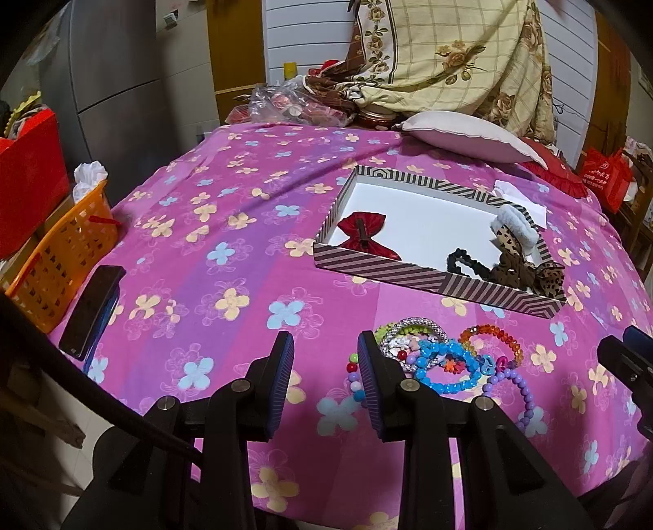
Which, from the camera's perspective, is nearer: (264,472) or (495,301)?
(264,472)

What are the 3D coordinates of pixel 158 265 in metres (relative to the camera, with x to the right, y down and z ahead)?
(-0.240, -0.012, 0.301)

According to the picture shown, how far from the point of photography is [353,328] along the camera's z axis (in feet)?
0.793

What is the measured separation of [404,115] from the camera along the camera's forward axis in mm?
781

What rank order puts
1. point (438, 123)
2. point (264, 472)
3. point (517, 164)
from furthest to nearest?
point (517, 164), point (438, 123), point (264, 472)

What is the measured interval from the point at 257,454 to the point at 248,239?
10.50 inches

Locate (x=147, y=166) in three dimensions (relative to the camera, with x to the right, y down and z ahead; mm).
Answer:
(-935, -561, 977)

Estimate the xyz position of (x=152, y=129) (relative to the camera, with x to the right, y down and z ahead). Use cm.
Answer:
(-91.1, -75.1, 90.8)

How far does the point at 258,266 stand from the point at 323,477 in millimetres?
239

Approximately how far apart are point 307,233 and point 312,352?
0.567 ft

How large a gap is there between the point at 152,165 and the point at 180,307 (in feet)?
4.032

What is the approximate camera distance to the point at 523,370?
19.3 centimetres

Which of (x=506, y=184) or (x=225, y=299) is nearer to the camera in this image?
(x=225, y=299)

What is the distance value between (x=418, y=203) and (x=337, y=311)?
0.249m

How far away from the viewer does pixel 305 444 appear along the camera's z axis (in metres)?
0.167

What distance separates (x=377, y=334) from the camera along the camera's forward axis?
0.756 ft

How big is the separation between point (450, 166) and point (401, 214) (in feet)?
0.987

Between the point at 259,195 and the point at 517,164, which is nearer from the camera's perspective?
the point at 259,195

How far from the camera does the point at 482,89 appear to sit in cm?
60.4

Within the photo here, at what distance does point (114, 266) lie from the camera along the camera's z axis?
0.289 metres

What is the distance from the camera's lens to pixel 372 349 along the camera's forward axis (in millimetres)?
104

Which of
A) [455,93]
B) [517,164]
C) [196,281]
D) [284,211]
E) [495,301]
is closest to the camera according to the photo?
[495,301]

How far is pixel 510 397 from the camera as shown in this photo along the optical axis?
0.176m
